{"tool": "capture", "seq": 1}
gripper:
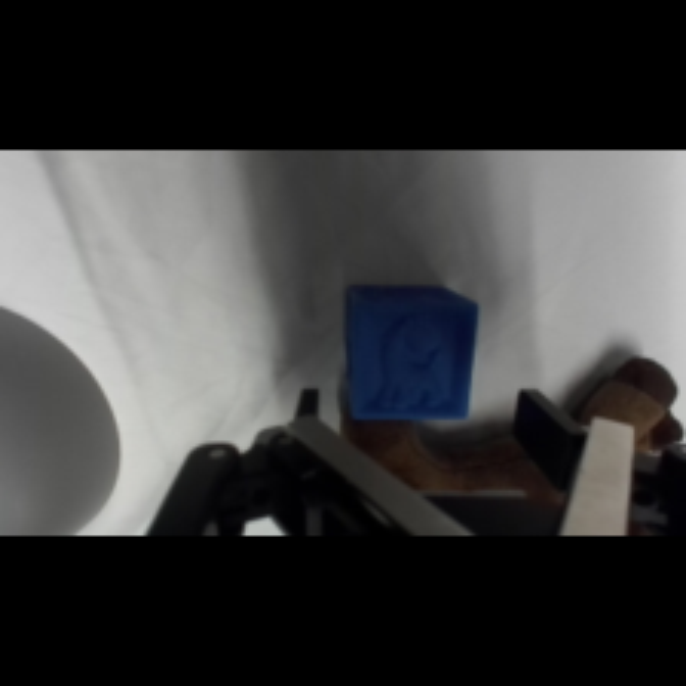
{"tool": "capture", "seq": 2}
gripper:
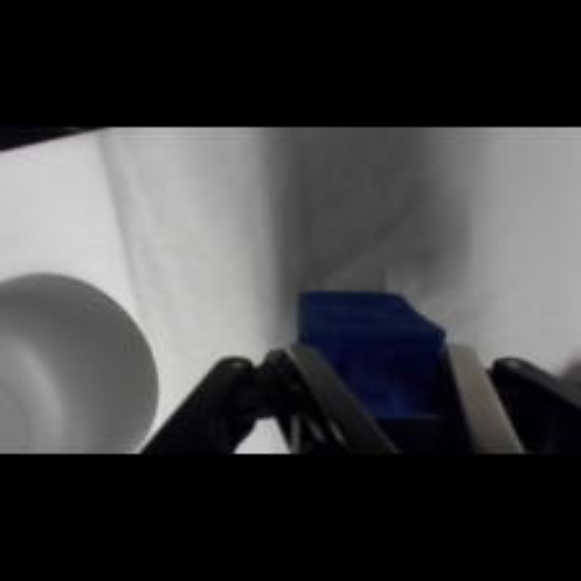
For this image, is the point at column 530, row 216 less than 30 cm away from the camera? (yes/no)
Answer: Yes
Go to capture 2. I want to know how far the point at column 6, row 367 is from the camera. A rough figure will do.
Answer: Roughly 19 cm
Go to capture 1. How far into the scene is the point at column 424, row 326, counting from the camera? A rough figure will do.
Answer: Roughly 17 cm
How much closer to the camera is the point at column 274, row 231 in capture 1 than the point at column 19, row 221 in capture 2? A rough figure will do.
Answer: 4 cm
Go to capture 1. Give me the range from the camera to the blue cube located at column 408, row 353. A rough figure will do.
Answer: Roughly 17 cm
